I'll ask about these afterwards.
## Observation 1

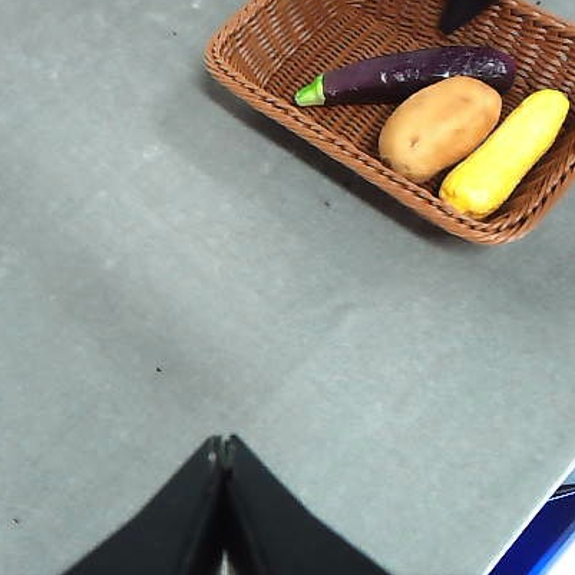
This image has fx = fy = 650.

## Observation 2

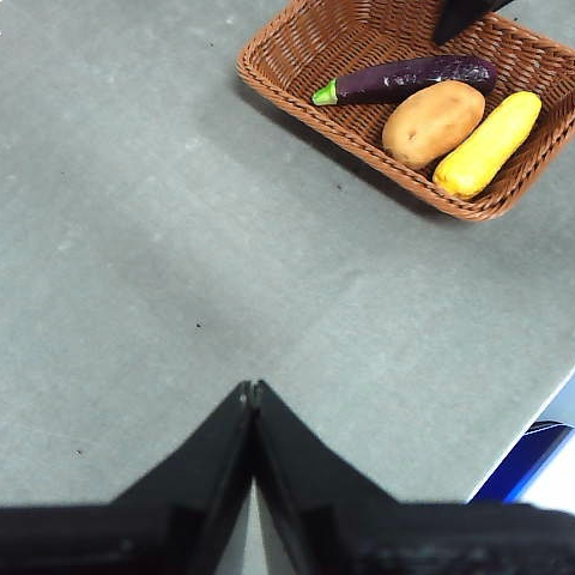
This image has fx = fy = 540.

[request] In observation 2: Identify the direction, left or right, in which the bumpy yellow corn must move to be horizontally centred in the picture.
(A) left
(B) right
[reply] (A) left
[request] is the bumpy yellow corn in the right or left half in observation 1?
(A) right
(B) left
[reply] (A) right
